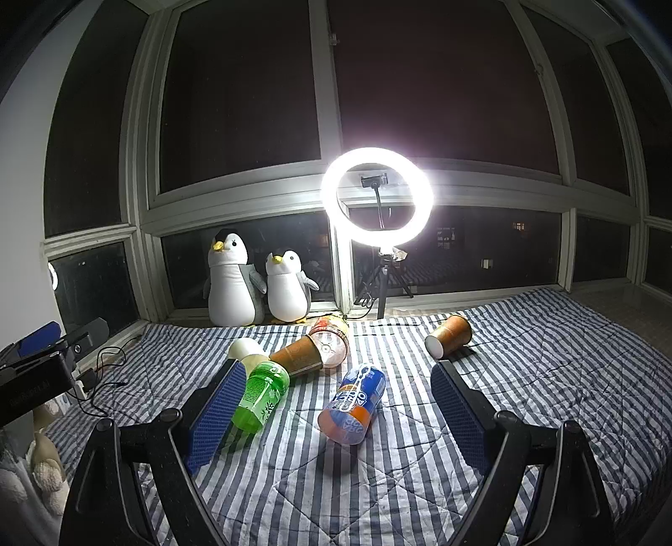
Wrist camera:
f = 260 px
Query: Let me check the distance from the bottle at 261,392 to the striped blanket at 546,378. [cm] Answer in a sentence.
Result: The vector from the bottle at 261,392 to the striped blanket at 546,378 has a length of 50.8 cm.
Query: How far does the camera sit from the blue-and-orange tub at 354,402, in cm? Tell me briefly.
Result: The depth of the blue-and-orange tub at 354,402 is 32.1 cm.
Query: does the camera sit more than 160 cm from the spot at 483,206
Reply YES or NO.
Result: NO
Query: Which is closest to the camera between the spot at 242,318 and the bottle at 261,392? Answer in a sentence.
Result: Weighing the spot at 242,318 against the bottle at 261,392 for camera distance, the nearer is the bottle at 261,392.
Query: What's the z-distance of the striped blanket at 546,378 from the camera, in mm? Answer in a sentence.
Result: The camera sees the striped blanket at 546,378 at a depth of 349 mm.
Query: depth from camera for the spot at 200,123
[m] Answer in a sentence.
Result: The spot at 200,123 has a depth from the camera of 0.657 m.
